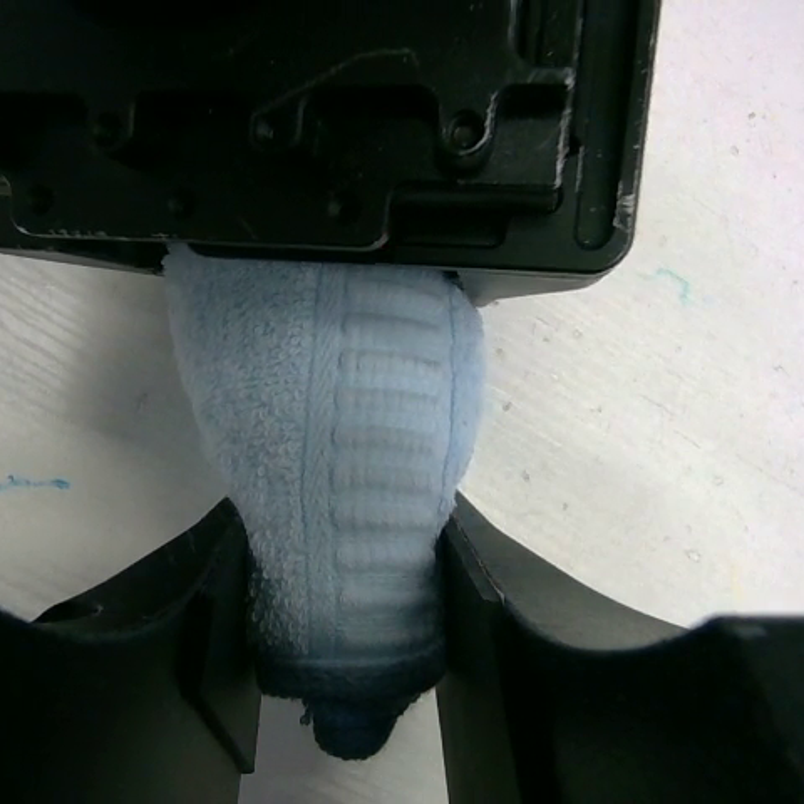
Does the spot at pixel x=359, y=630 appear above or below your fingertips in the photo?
Below

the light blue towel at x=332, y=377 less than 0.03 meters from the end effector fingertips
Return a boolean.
False

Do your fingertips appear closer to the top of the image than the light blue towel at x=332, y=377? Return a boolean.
False

